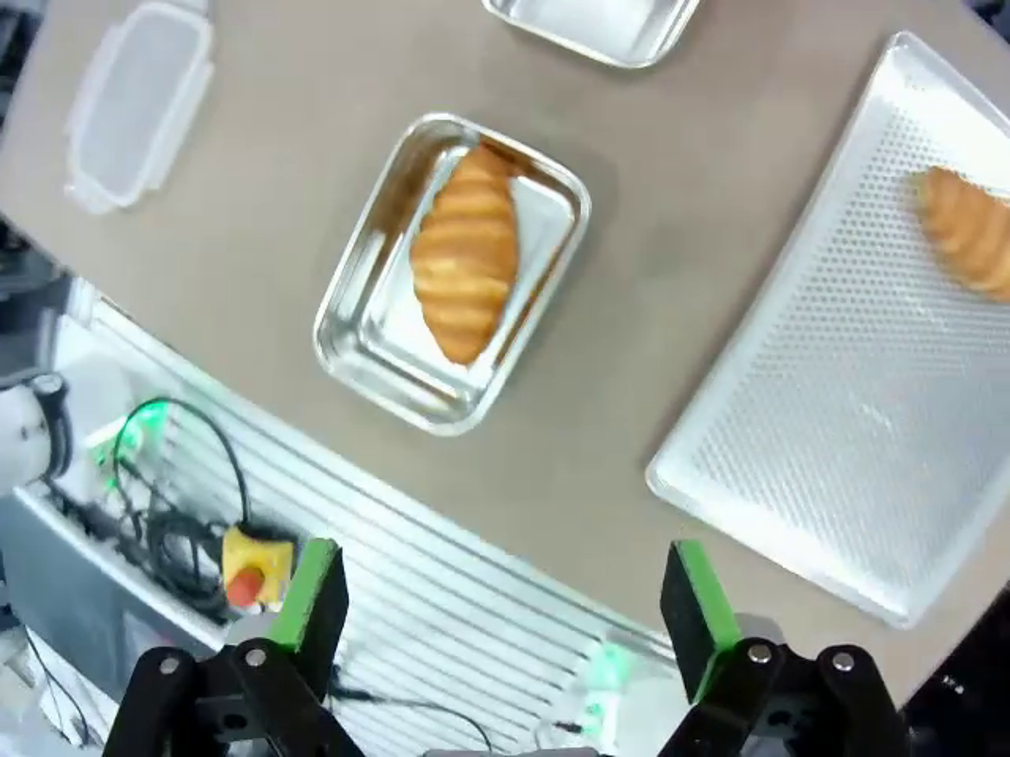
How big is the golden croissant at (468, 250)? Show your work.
Physical span ≈ 12.5 cm
Edges: (434, 335), (505, 163)
Span in pixels = √((505 - 434)² + (335 - 163)²) = 186 px
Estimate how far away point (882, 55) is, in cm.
30.4
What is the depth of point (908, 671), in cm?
41.5
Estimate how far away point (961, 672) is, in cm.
111.5
